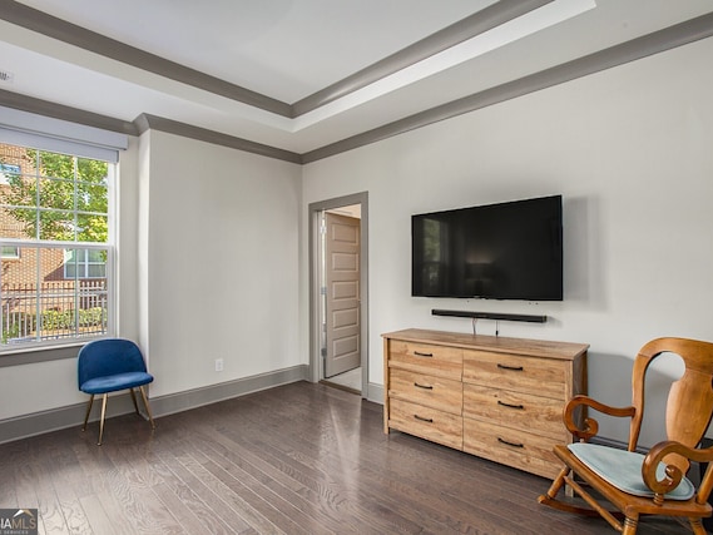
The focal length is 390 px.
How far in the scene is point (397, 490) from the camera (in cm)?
233

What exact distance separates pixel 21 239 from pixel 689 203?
15.4ft

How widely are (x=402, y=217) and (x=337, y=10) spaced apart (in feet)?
5.85

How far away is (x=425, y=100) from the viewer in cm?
327

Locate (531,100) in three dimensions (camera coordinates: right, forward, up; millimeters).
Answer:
(1302, 2901, 1234)

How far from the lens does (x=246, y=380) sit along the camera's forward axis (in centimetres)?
419

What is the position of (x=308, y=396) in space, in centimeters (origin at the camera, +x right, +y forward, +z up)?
(-50, 412, -135)

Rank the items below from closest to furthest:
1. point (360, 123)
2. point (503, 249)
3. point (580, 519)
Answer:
point (580, 519)
point (503, 249)
point (360, 123)

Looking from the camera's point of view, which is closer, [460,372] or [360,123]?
[460,372]

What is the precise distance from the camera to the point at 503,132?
3.06m

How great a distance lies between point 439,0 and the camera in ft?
7.86

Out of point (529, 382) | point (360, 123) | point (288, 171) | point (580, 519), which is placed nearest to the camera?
point (580, 519)

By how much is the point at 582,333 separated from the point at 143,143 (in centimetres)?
398

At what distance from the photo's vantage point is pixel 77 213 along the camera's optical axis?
11.3ft

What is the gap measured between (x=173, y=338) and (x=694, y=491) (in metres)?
3.74

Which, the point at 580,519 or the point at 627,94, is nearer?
the point at 580,519

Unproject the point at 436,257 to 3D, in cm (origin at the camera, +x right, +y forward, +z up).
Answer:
(68, 330, 8)

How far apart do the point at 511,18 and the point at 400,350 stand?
238cm

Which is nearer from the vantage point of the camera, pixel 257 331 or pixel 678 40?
pixel 678 40

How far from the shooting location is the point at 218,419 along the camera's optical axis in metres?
3.50

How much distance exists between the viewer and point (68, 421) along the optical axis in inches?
130

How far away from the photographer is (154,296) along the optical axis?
11.7ft

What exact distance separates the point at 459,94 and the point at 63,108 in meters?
3.26
